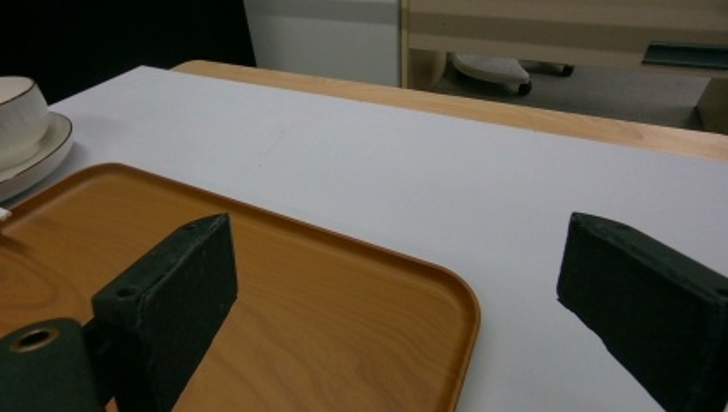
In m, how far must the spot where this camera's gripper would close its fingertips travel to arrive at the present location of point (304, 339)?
0.13

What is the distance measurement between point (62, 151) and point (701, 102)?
6.395ft

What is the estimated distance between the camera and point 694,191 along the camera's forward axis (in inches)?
11.58

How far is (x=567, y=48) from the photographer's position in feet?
3.77

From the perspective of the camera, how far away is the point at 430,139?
377mm

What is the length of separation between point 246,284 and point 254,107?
27.9 cm

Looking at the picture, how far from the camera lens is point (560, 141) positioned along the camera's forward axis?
0.36 metres

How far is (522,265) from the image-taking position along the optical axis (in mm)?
249

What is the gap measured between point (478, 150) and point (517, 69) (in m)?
1.52

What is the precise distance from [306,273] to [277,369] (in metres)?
0.07

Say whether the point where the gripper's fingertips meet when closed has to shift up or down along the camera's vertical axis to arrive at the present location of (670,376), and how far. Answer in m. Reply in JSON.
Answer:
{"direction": "down", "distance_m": 0.025}

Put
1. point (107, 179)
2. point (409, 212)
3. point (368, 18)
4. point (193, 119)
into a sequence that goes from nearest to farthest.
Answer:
1. point (409, 212)
2. point (107, 179)
3. point (193, 119)
4. point (368, 18)

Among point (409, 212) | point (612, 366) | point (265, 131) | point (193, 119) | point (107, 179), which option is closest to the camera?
point (612, 366)

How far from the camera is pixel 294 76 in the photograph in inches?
22.12

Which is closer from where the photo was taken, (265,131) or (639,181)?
(639,181)

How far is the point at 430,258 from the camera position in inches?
10.16

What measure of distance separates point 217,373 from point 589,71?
2067mm

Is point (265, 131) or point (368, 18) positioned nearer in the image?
point (265, 131)

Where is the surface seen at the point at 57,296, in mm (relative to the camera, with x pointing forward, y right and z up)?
(249, -206, -61)

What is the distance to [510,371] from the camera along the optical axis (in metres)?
0.20

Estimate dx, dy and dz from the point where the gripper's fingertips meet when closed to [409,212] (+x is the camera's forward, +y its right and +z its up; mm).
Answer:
(184, 28, 1)

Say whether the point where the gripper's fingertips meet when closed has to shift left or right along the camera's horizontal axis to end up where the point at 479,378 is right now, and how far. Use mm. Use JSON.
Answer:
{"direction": "right", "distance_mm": 52}

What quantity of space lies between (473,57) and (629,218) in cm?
166.5

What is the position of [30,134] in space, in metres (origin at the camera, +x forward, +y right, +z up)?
(0.354, -0.318, 0.068)

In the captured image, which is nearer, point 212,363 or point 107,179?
point 212,363

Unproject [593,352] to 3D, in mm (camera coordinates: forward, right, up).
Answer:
(200, 124, -79)

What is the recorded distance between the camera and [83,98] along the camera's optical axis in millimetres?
515
